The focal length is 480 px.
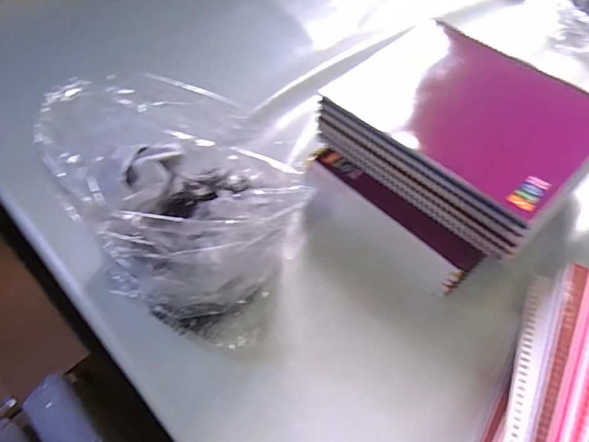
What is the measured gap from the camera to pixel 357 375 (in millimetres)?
456

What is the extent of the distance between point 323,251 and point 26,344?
0.70 metres

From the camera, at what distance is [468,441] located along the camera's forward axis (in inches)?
16.38

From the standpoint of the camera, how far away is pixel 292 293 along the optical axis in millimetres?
498

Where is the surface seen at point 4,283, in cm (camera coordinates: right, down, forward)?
(-53.1, 11.5, 87.8)

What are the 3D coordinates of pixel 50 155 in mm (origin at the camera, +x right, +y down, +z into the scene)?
(-176, -47, 345)

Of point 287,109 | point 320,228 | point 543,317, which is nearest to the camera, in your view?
point 543,317

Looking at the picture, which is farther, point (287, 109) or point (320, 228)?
point (287, 109)

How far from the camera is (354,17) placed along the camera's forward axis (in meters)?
0.84

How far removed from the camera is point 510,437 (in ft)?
1.20

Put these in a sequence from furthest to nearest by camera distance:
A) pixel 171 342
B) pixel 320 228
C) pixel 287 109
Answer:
pixel 287 109, pixel 320 228, pixel 171 342

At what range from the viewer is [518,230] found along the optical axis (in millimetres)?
414

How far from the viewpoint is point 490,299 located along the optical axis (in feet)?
1.58

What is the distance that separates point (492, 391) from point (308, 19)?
673mm

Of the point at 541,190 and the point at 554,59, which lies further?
the point at 554,59

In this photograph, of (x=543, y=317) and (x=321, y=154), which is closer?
(x=543, y=317)

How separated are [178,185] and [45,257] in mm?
184

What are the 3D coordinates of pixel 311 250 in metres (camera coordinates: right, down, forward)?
(0.019, 0.033, 0.537)

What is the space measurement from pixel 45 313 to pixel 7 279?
0.326ft

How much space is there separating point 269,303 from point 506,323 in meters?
0.23

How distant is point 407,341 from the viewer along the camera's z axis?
0.47m

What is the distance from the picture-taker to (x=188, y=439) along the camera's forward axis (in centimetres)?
42.2

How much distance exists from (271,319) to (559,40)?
62.1cm
